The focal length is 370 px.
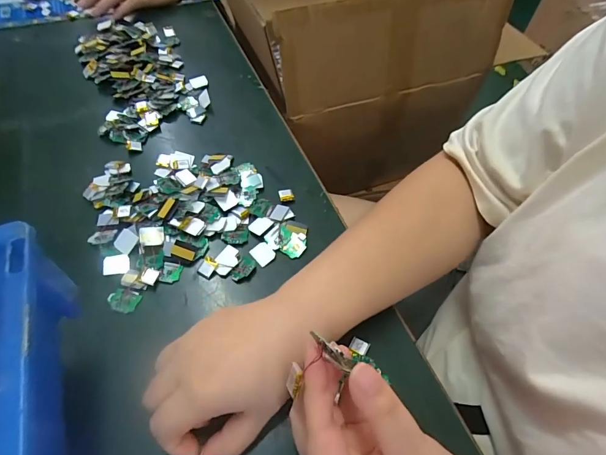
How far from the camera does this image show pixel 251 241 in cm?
36.0

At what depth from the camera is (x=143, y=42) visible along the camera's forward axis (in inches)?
21.17

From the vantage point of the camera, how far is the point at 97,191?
37.6cm

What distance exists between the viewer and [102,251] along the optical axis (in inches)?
13.38

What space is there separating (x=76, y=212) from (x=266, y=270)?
0.202 m

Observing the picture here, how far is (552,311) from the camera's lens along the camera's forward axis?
212mm

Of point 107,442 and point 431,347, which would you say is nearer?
point 107,442

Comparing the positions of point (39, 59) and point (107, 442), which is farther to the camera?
point (39, 59)

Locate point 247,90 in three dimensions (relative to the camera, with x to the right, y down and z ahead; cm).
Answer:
(-7.5, -18.4, 50.7)

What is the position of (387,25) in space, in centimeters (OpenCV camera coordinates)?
(11.1, -26.7, 50.5)

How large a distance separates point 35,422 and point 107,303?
0.331 feet

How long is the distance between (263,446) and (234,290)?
0.126m

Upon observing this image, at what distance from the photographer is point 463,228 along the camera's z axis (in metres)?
0.316

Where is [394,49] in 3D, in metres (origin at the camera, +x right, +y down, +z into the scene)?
(0.128, -0.249, 0.534)

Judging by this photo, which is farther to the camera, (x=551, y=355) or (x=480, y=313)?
(x=480, y=313)

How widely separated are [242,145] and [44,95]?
26.2 centimetres

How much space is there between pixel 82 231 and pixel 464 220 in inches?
13.76

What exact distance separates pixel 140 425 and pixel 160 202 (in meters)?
0.197

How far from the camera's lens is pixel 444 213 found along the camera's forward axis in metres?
0.320

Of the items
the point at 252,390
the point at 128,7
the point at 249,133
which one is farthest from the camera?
the point at 128,7

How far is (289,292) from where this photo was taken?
269mm

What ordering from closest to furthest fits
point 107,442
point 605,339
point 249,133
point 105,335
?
point 605,339, point 107,442, point 105,335, point 249,133

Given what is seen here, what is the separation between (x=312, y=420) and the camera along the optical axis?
0.637 ft
